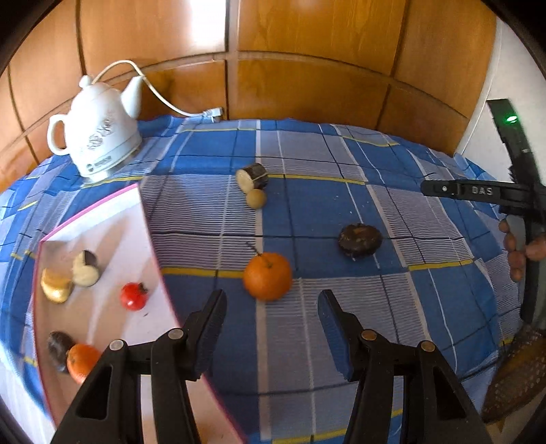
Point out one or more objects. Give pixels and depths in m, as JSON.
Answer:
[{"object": "orange", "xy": [267, 276], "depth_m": 0.163}, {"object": "tomato", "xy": [133, 295], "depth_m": 0.147}, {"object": "pink-rimmed tray", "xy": [126, 245], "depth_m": 0.199}, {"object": "dark fruit", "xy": [360, 239], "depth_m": 0.202}, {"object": "small tan ball", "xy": [256, 198], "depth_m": 0.241}, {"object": "blue checked cloth", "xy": [341, 211], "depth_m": 0.263}]

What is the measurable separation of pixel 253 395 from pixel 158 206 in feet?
0.772

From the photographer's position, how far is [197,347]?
7.0cm

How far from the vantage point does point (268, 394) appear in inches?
5.14

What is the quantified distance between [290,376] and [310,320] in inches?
2.11

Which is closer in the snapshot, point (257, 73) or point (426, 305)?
point (426, 305)

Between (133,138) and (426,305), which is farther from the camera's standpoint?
(133,138)

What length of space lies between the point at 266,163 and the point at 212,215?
129 millimetres

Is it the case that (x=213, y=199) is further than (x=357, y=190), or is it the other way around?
(x=357, y=190)

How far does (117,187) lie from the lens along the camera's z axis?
260 mm

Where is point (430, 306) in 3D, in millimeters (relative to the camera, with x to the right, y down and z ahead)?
(184, 79, 182)

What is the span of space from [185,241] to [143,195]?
0.374 feet

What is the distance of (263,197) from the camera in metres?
0.244

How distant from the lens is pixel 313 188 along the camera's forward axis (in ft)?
0.936

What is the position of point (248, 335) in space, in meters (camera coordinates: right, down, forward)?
(-0.019, 0.081, 0.161)

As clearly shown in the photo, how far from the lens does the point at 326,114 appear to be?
0.439m

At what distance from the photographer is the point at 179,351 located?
6.7 centimetres

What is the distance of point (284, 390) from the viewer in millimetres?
133
